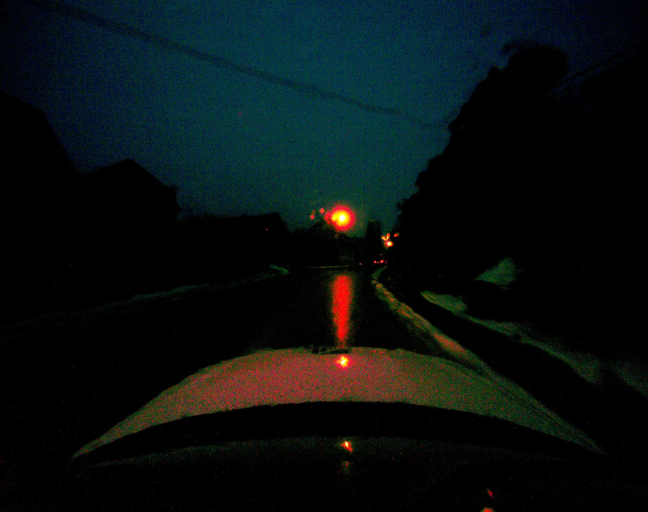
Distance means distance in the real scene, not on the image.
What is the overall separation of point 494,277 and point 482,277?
389mm

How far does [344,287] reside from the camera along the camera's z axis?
41.5 ft

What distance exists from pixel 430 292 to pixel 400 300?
6.43 ft

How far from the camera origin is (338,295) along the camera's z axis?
9736mm

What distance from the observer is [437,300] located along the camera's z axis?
8250 millimetres

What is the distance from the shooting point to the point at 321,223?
173ft

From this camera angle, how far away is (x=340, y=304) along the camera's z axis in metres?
7.83

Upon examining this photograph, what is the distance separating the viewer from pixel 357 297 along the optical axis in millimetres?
9482

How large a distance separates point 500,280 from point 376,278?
1135cm

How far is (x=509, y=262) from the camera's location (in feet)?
15.3

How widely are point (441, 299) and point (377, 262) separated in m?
39.2

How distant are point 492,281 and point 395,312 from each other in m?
2.44

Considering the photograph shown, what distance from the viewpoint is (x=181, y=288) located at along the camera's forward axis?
10.7 meters

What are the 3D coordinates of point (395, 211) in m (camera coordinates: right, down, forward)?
(3.04, -1.93, 11.05)

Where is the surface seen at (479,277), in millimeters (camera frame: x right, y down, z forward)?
(3976, 584, 6378)

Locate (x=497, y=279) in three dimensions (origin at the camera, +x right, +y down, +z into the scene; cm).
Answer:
(400, 57, 575)

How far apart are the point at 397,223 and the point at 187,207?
10896 mm

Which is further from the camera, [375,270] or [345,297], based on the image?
[375,270]

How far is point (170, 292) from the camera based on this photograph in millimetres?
9632
